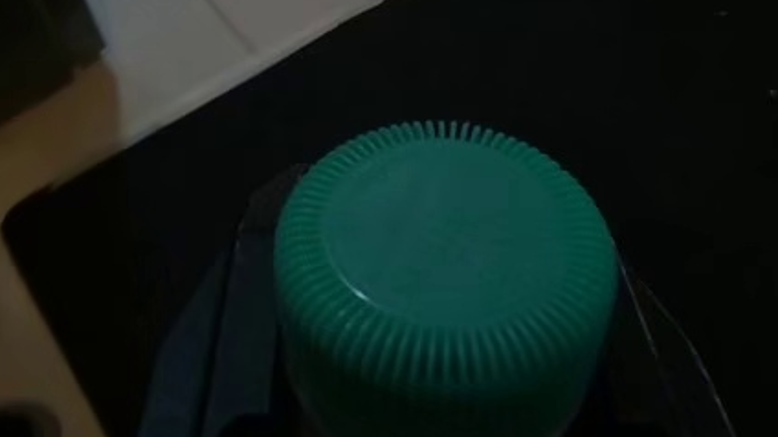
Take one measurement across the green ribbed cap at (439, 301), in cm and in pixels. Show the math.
Physical span ≈ 2.9 cm
Edge pixels: (277, 301), (611, 301)
Span in pixels = 611 − 277 = 334 px
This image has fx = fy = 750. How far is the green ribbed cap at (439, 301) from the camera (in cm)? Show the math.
Depth = focal length × physical span ÷ span in pixels = 750 × 2.9 ÷ 334 = 6.5 cm
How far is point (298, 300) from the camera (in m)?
0.065
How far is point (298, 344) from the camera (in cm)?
6.6
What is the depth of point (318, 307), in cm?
6.4
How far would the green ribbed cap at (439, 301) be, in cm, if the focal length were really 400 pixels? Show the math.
Depth = focal length × physical span ÷ span in pixels = 400 × 2.9 ÷ 334 = 3.5 cm
